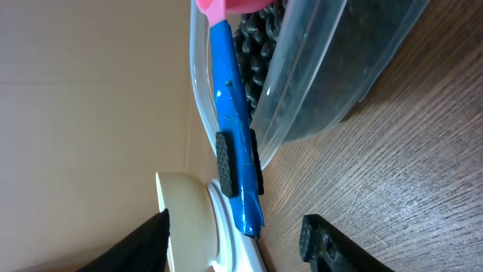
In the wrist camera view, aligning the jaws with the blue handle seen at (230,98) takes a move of 0.3 centimetres to the left and 4.5 centimetres up.
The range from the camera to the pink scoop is 9.7 centimetres.
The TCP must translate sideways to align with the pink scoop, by 0.8 centimetres to the left.
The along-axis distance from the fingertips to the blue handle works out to 2.0 centimetres.
